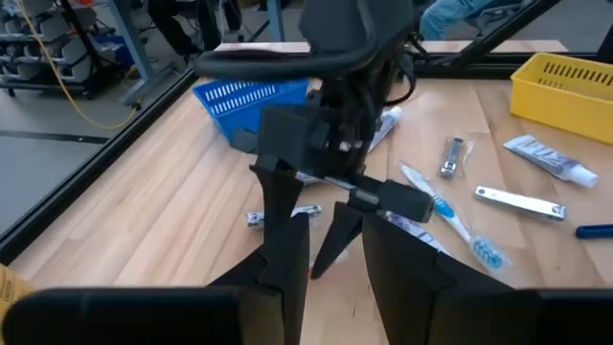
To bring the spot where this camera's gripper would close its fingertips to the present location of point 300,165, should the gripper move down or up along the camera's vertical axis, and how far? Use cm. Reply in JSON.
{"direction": "up", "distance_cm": 2.6}

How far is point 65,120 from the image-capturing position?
7.407ft

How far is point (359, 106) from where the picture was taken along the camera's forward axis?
0.224 metres

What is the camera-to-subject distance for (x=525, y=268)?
27.6 centimetres

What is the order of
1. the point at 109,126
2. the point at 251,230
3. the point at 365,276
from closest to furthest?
the point at 365,276
the point at 251,230
the point at 109,126

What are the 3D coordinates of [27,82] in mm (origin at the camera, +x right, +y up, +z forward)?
(-2235, 732, 2436)

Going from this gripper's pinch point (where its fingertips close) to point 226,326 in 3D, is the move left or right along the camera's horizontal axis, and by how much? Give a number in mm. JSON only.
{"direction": "left", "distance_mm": 20}

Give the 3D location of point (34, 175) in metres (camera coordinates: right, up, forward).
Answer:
(-1.614, -0.004, 1.800)

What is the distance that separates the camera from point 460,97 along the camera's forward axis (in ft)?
1.639

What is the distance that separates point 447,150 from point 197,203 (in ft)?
1.047

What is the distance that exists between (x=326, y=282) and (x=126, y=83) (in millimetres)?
2984

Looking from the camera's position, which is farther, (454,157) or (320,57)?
(454,157)

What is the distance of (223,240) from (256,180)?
0.307 ft

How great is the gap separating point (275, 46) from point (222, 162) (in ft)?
1.351

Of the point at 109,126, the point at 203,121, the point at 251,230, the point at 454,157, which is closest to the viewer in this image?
the point at 251,230

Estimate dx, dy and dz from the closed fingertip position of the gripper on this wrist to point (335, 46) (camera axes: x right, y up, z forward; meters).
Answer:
(0.005, 0.092, 0.065)

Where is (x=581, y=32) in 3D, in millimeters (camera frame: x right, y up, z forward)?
(2028, 1063, 2285)

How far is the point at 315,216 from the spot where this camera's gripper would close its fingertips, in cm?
23.4

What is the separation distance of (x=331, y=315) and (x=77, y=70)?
286.9cm

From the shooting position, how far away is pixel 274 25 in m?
2.082

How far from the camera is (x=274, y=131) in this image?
0.697ft

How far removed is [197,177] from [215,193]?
4.4 cm

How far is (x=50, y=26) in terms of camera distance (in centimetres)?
213.2

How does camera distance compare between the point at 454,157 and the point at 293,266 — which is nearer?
the point at 293,266

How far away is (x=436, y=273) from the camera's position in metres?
0.064

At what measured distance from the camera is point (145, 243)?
1.091ft

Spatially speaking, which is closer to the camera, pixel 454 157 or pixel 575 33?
pixel 454 157
